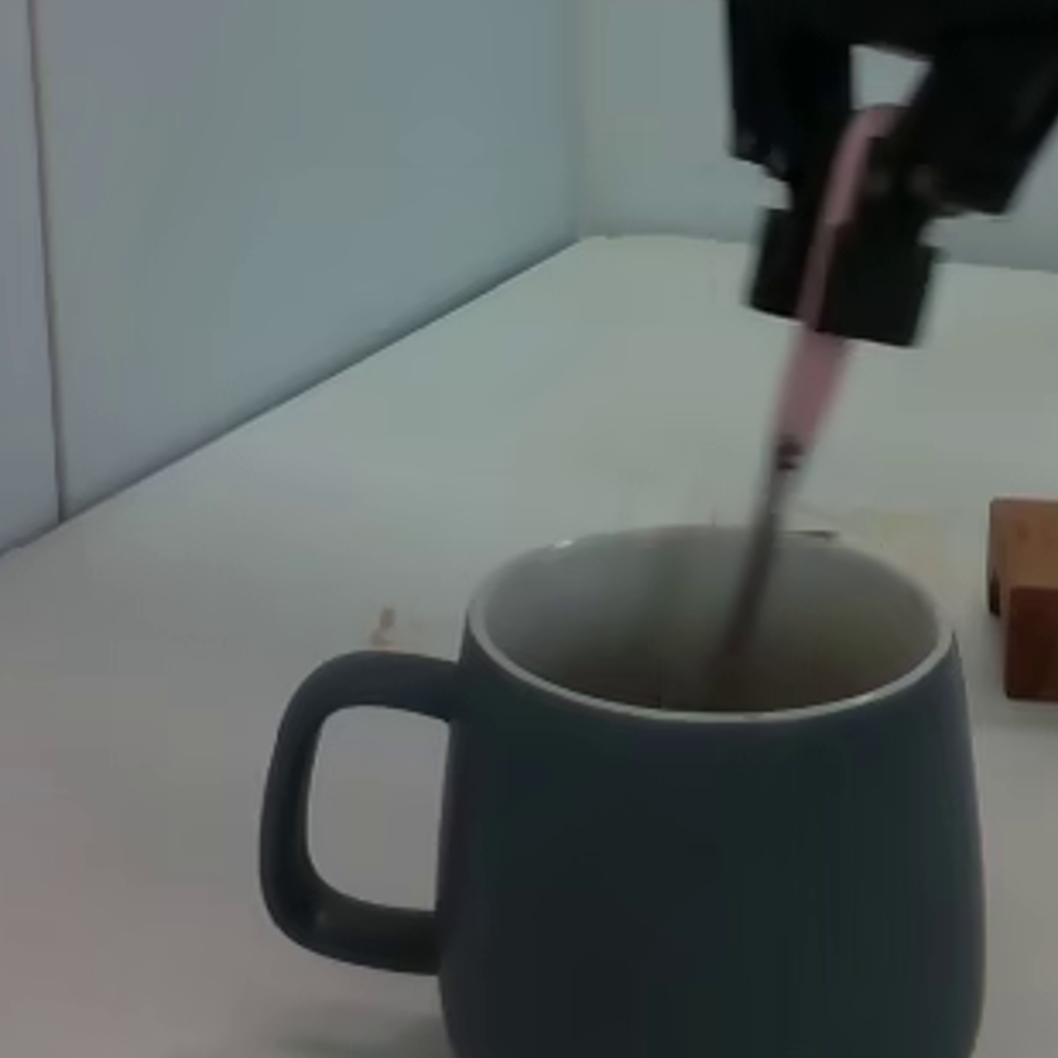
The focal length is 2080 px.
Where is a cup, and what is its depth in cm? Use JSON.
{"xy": [700, 857], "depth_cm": 31.0}
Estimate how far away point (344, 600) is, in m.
0.579
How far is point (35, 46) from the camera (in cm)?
60.9
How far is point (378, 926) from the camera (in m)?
0.371
